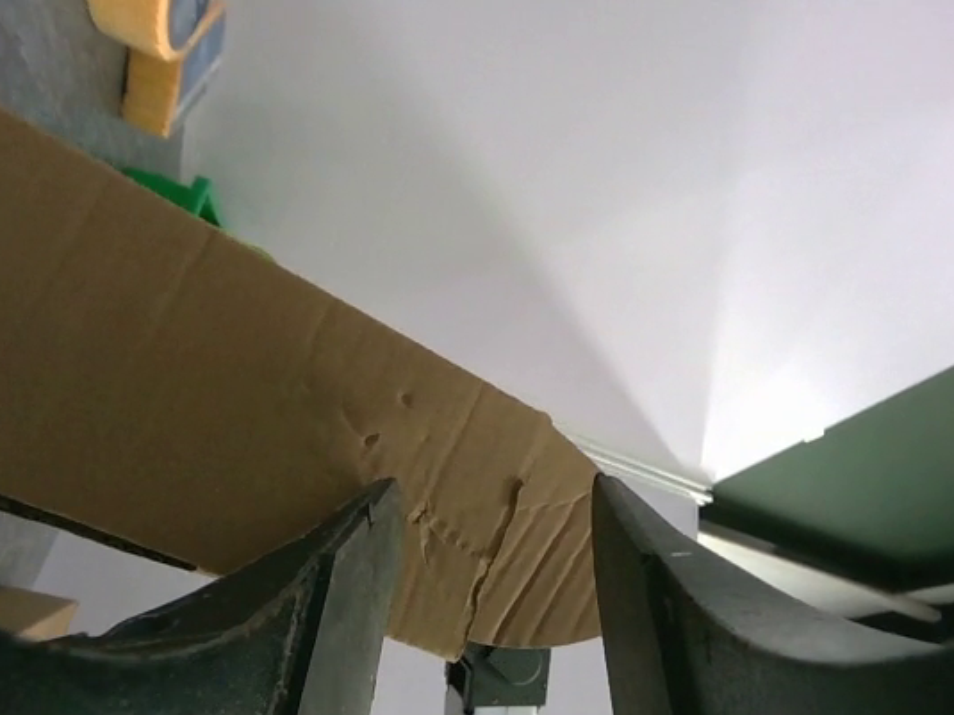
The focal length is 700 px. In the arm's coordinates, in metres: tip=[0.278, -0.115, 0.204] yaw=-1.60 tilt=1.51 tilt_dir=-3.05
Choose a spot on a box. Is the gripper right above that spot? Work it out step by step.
Box: at (139, 387)
Spot straight below the gripper: (69, 372)
Offset right in the picture ≈ -0.003 m
Offset up in the picture ≈ -0.004 m
Picture right, in the arm's axes = (cos(yaw), sin(yaw)) = (cos(-1.60), sin(-1.60)) = (-0.029, -1.000)
Picture up, in the arm's axes = (-sin(yaw), cos(yaw)) = (1.000, -0.029)
Move = offset right × picture right + offset up × picture up = -0.003 × (-0.029, -1.000) + (-0.004) × (1.000, -0.029) = (-0.004, 0.003) m
Target = tip + move = (0.278, -0.115) + (-0.004, 0.003) = (0.274, -0.112) m
Distance to move = √((-0.004)² + 0.003²) = 0.005 m
Lined up (within 0.02 m)? 0.005 < 0.02, so yes
